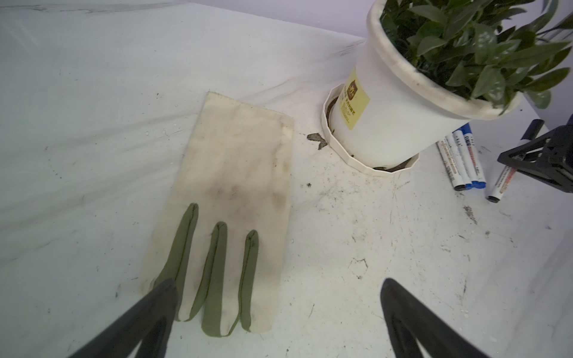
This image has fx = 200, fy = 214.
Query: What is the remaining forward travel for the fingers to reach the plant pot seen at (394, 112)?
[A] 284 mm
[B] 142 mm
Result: [B] 142 mm
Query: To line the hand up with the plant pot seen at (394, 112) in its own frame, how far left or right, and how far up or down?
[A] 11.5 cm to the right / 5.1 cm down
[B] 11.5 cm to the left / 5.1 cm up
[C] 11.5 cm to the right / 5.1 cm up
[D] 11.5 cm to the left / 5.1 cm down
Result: [C] 11.5 cm to the right / 5.1 cm up
